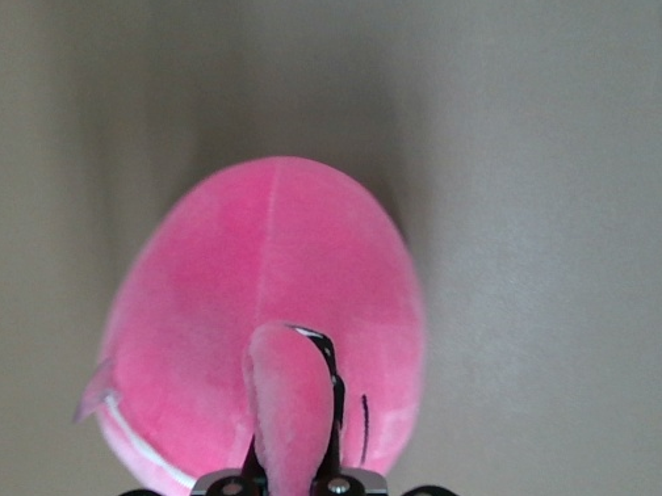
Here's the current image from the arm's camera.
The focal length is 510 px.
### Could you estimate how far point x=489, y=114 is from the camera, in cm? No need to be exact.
~29 centimetres

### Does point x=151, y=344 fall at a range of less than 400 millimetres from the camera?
Yes

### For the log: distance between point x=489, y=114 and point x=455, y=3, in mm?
~65 millimetres

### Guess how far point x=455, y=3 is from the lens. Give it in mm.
~288 millimetres

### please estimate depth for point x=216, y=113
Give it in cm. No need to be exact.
~32 centimetres

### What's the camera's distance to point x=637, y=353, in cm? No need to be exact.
~29 centimetres

